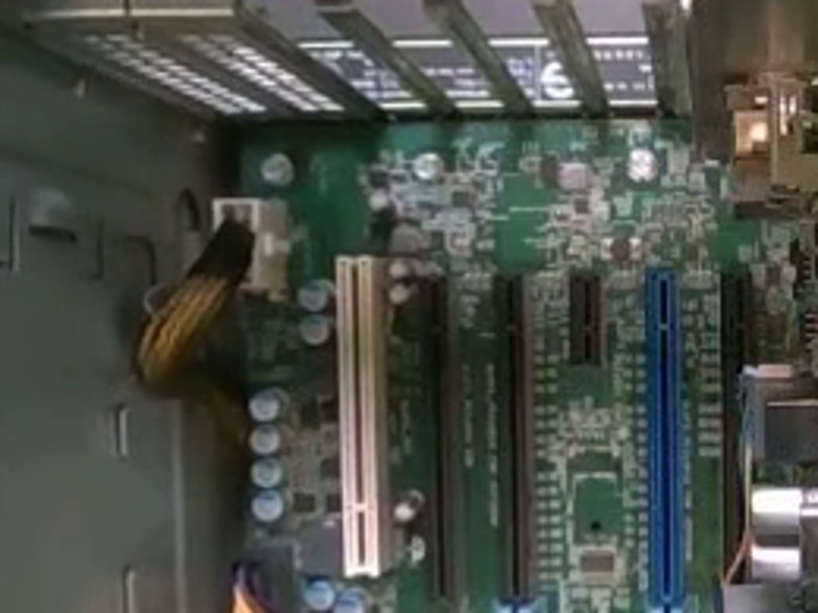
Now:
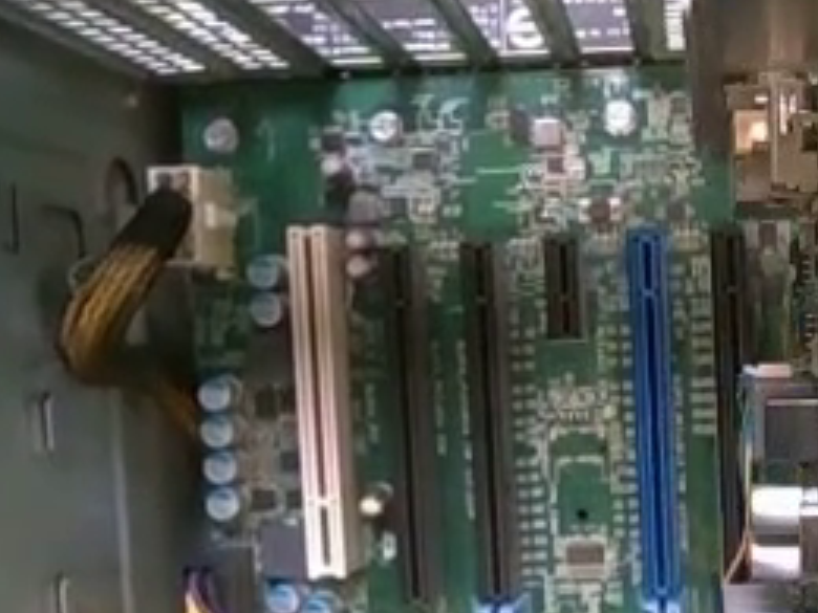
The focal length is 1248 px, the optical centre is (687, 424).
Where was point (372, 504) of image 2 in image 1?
[405, 511]
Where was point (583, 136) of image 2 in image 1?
[608, 181]
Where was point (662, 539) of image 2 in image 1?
[668, 550]
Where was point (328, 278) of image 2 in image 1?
[372, 303]
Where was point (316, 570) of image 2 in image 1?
[351, 569]
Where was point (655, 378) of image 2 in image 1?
[667, 404]
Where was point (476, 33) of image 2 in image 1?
[513, 83]
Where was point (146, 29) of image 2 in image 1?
[221, 80]
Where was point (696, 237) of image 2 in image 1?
[709, 277]
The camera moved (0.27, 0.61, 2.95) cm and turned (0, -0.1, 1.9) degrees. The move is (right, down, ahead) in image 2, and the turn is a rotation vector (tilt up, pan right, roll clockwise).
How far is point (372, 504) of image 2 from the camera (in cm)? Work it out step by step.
Same point in image 1: (405, 511)
Lens distortion: small
Without the rotation = (405, 511) rotated by (0, 0.1, -1.9) degrees = (410, 520)
Parallax in x = 410 − 372 = 38 px
Pixels from centre = 410 − 687 = -277 px
Depth = (focal length × move right − pixels from centre × move ahead) / parallax = (1248 × 0.27 − (-277) × 2.95) / 38 = (336.96 − (-817.15)) / 38 = 1154.11 / 38 = 30.4 cm
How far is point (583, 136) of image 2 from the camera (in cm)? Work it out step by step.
Same point in image 1: (608, 181)
Lens distortion: small
Without the rotation = (608, 181) rotated by (0, 0.1, -1.9) degrees = (602, 184)
Parallax in y = 184 − 136 = 48 px
Pixels from centre = 184 − 424 = -240 px
Depth = (focal length × move down − pixels from centre × move ahead) / parallax = (1248 × 0.61 − (-240) × 2.95) / 48 = (761.28 − (-708)) / 48 = 1469.28 / 48 = 30.6 cm
